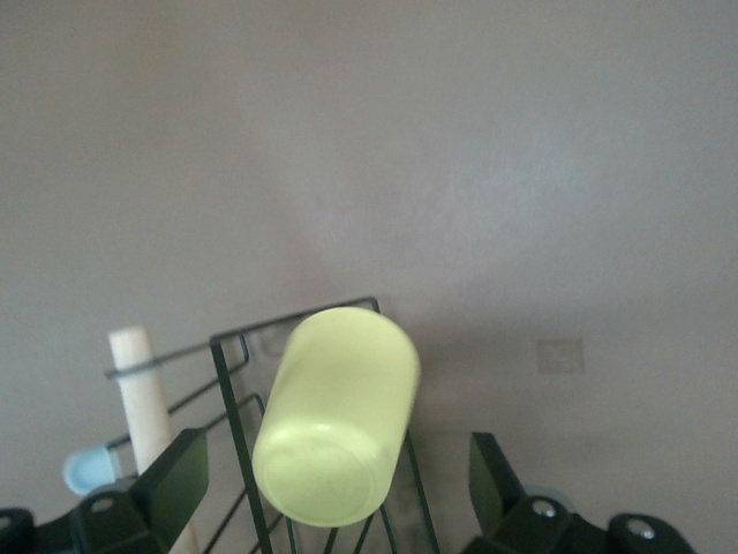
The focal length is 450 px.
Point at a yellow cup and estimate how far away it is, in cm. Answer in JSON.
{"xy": [334, 426], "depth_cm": 15.3}
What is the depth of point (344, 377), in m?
0.171
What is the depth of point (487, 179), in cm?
30.7
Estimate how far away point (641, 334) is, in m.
0.291
